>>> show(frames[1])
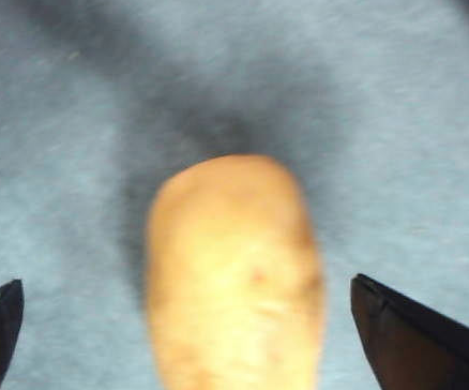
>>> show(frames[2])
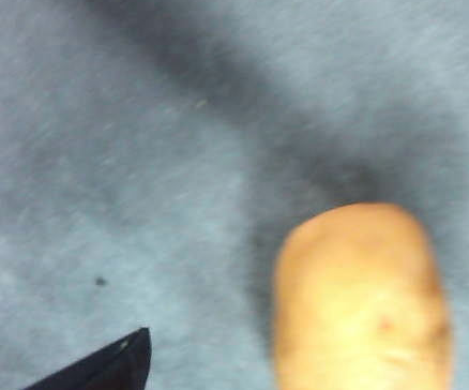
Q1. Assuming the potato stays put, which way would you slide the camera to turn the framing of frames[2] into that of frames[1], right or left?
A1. right

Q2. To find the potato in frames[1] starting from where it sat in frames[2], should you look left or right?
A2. left

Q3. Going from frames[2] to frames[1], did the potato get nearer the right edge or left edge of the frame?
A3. left edge

